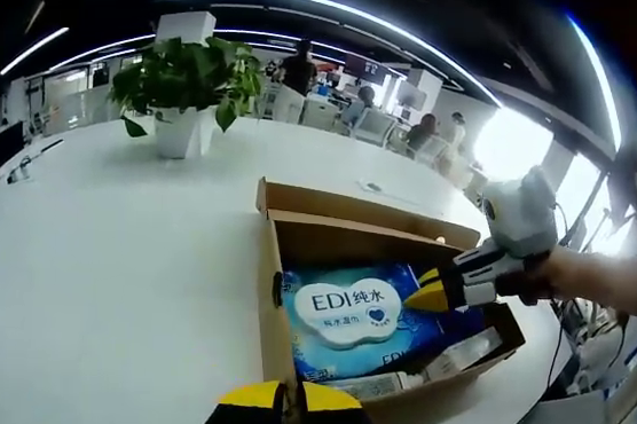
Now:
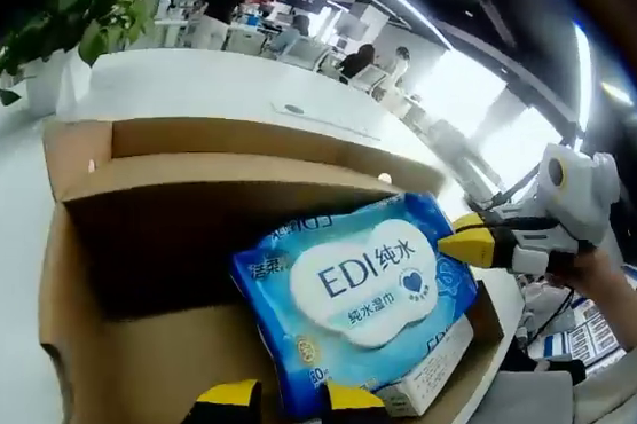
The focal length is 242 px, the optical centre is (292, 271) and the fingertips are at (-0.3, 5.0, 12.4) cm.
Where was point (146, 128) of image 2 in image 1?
[287, 193]
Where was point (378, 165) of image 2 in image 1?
[434, 230]
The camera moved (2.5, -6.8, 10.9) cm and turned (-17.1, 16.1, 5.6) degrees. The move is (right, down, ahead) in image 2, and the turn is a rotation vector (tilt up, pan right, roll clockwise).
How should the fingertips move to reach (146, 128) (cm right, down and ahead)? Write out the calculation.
Match in image 1: (287, 193)
Lens distortion: too large to triangulate
Depth by eye ≈ 17.1 cm
Right of the camera ≈ -14.1 cm
Down from the camera ≈ -13.8 cm
Offset = (right, down, depth) - fingertips = (-14.1, -13.8, 17.1) - (-0.3, 5.0, 12.4) = (-13.8, -18.8, 4.7) cm
Between the fingers? no
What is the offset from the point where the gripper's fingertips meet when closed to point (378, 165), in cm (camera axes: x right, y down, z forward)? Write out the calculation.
Match in image 1: (434, 230)
Lens distortion: too large to triangulate
Depth by eye ≈ 26.9 cm
Right of the camera ≈ 10.8 cm
Down from the camera ≈ -13.3 cm
Offset = (right, down, depth) - fingertips = (10.8, -13.3, 26.9) - (-0.3, 5.0, 12.4) = (11.1, -18.3, 14.5) cm
Between the fingers? no
